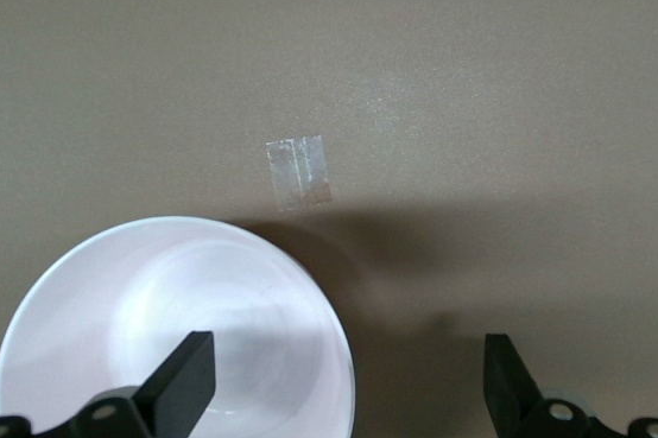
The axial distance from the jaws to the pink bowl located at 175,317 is 0.03m.
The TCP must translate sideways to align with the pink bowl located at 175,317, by 0.08m left.
